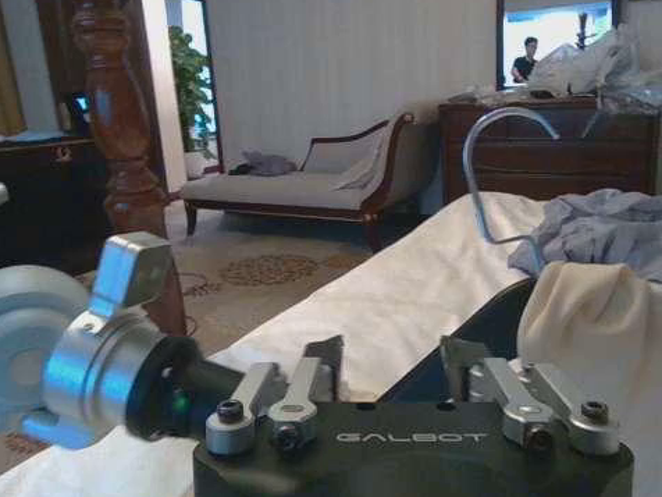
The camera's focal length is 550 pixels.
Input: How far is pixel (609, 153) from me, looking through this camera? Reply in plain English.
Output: Judging by eye, pixel (609, 153) is 8.9 feet from the camera.
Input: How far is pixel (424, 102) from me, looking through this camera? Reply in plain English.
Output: Judging by eye, pixel (424, 102) is 10.3 feet from the camera.
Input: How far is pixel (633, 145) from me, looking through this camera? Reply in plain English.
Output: Judging by eye, pixel (633, 145) is 8.7 feet from the camera.
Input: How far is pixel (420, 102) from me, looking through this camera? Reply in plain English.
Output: Judging by eye, pixel (420, 102) is 10.3 feet from the camera.
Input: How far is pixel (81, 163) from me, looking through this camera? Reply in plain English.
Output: Judging by eye, pixel (81, 163) is 10.1 feet from the camera.
